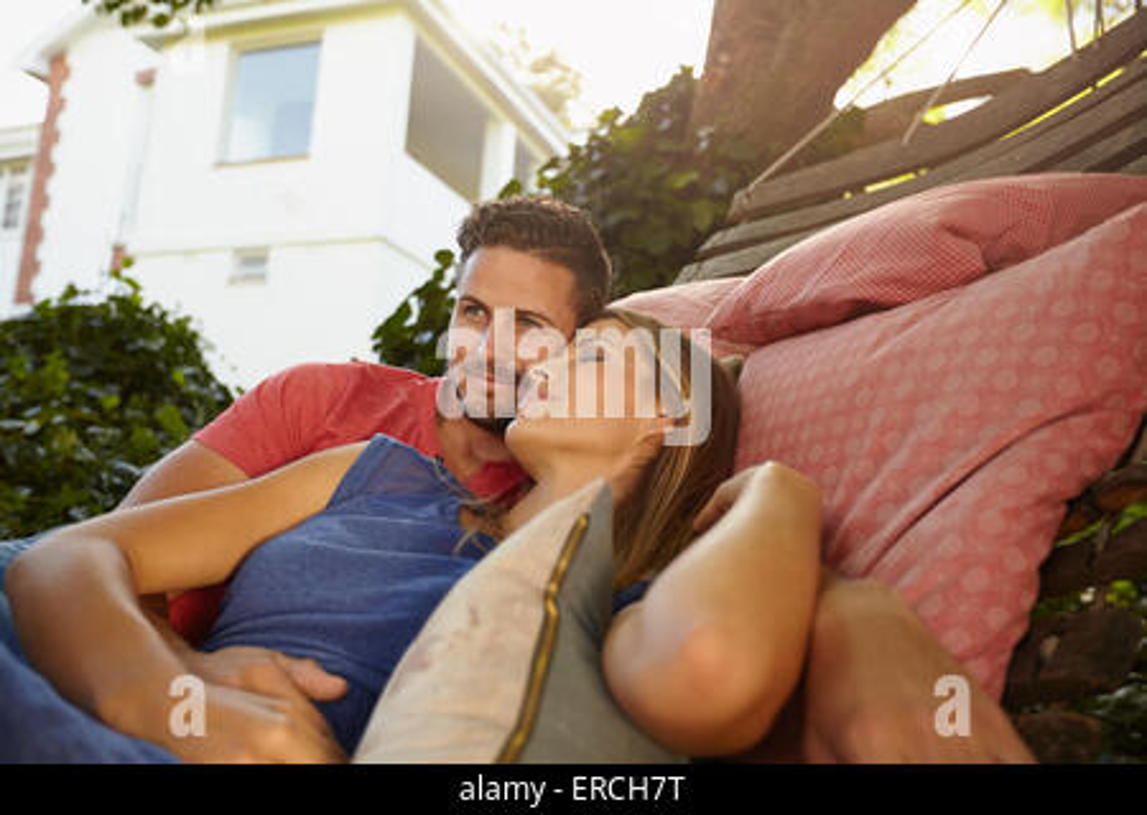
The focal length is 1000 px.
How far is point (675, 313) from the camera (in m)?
2.396
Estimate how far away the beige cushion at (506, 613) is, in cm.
94.7
